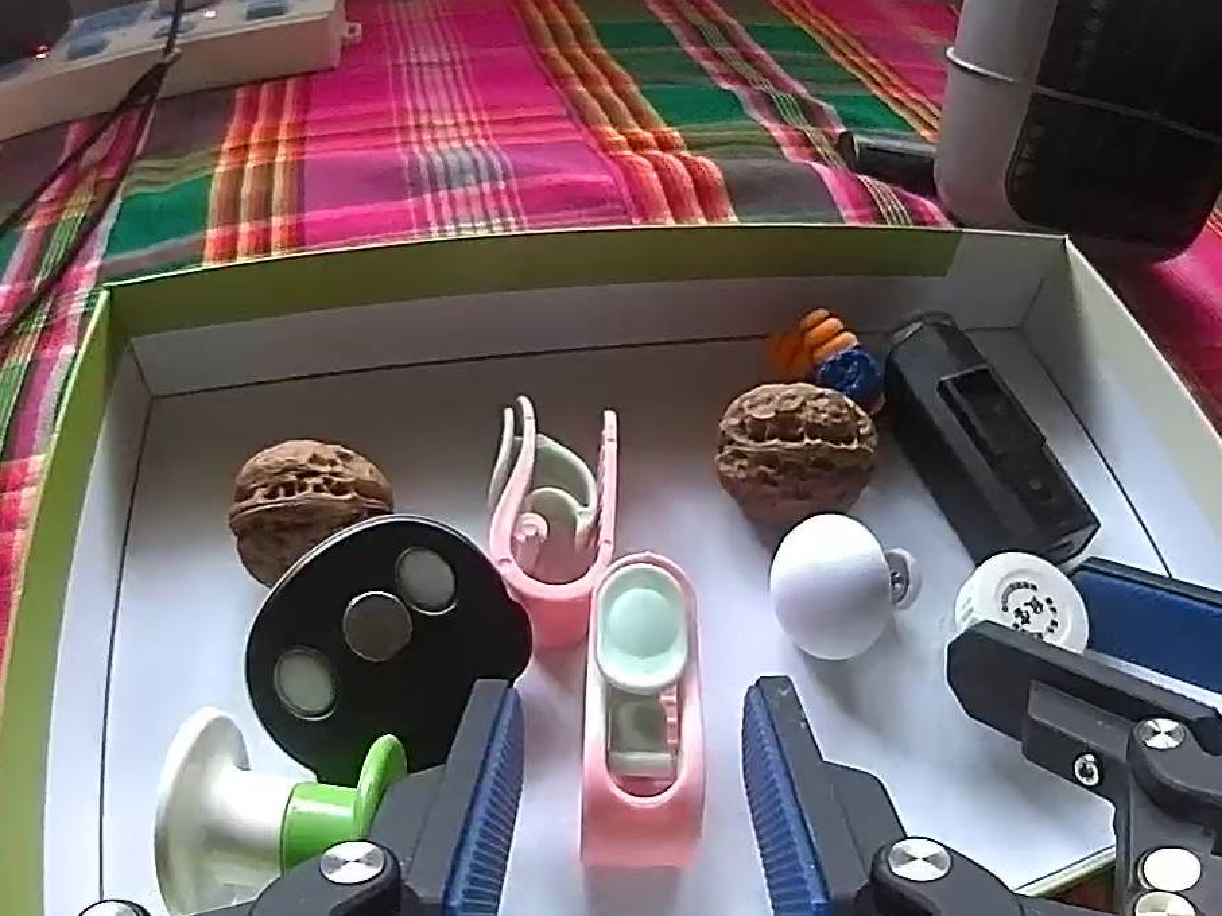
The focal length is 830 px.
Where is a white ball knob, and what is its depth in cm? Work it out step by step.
Position in the image: (830, 587)
Edge pixels: (783, 537), (885, 629)
Span in the image = √((885 - 783)² + (629 - 537)²) = 137 px
True span ≈ 2.4 cm
Depth = focal length · true span / span in the image = 830 · 2.4 / 137 = 14.5 cm
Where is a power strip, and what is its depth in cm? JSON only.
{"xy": [120, 69], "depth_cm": 25.8}
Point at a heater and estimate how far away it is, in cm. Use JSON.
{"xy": [1104, 62], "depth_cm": 19.4}
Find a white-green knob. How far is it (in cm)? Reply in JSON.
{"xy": [241, 810], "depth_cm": 9.7}
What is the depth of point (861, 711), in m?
0.147
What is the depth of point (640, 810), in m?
0.112
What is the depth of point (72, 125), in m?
0.259
